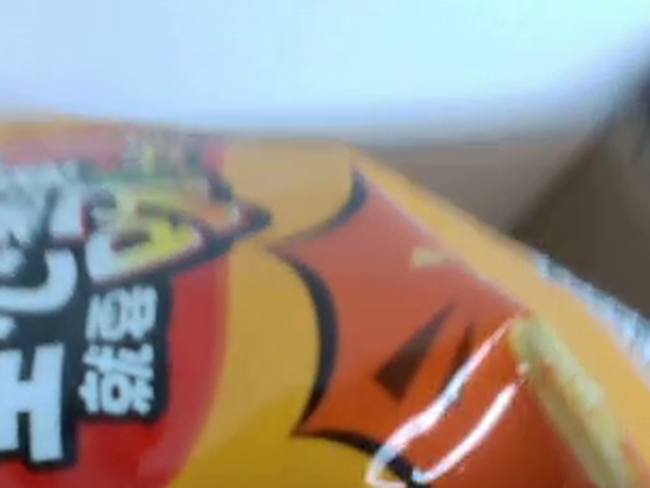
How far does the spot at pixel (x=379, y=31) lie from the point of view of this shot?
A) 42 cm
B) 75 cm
A
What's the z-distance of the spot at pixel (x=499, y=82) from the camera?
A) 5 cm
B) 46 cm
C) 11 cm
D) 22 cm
B
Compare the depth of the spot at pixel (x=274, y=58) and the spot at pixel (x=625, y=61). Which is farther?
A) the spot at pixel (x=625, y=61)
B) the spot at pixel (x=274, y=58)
A
